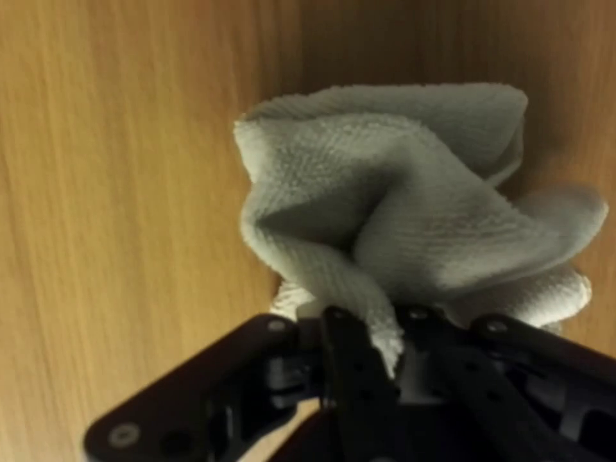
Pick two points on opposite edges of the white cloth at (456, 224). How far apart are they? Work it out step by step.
Real size: about 10.9 cm
Edge pixels: (245, 241), (607, 213)
Size in the image = sqrt((607 - 245)^2 + (241 - 213)^2) = 363 px
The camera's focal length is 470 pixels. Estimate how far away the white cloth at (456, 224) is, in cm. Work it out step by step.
Depth = focal length * real size / size in the image = 470 * 10.9 / 363 = 14.1 cm
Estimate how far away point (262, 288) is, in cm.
18.2
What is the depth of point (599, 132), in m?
0.166
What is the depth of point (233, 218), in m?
0.174
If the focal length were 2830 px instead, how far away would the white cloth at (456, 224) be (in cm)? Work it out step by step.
Depth = focal length * real size / size in the image = 2830 * 10.9 / 363 = 85.0 cm
